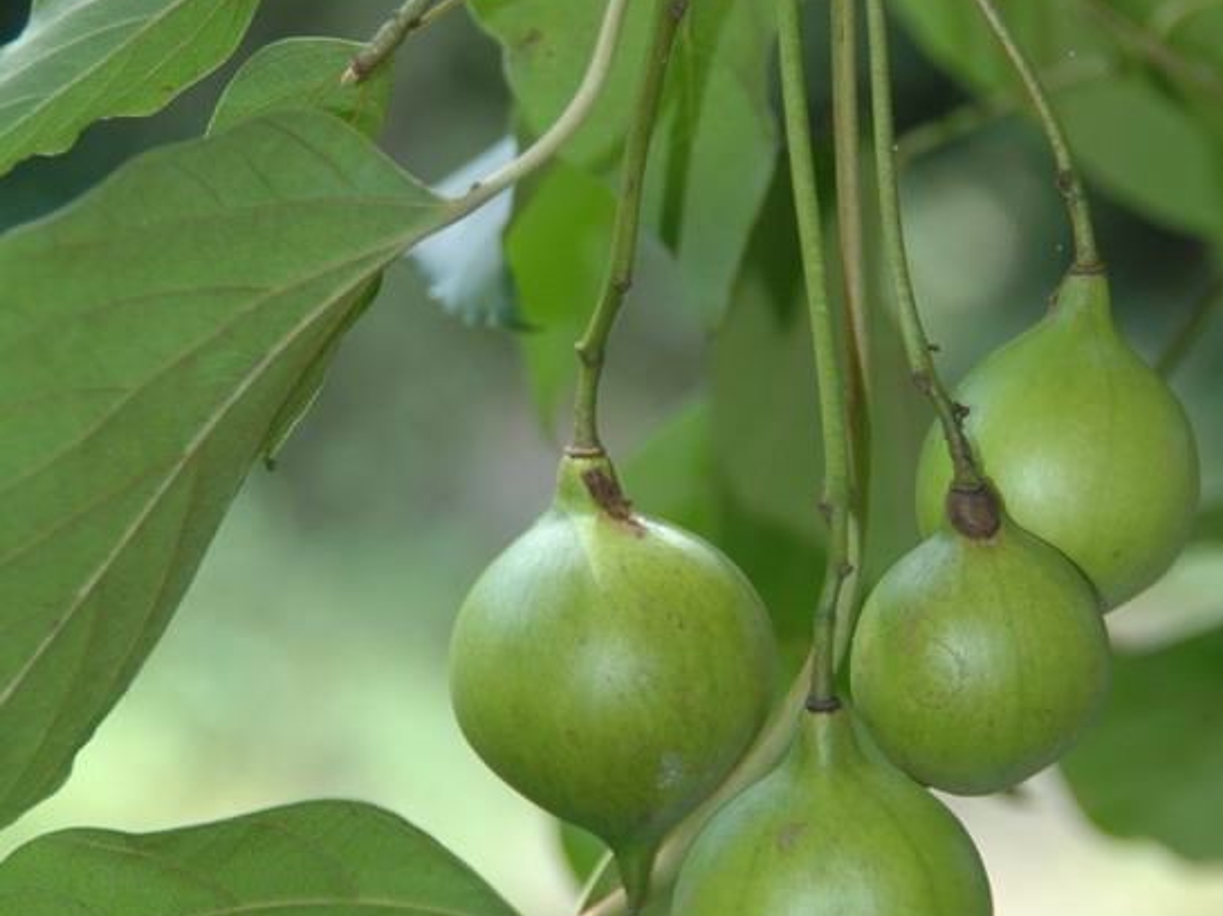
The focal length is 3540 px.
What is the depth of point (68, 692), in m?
0.502
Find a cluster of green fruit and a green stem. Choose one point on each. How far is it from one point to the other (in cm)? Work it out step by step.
Cluster of green fruit: at (927, 674), depth ≈ 47.6 cm
Green stem: at (811, 248), depth ≈ 49.3 cm
Difference across the image ≈ 6.0 cm
Depth difference = 49.3 − 47.6 = 1.7 cm
Straight-line distance = √(difference across the image² + depth difference²) = √(6.0² + 1.7²) = 6.2 cm
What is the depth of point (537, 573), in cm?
48.0
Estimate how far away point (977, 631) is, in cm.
47.4
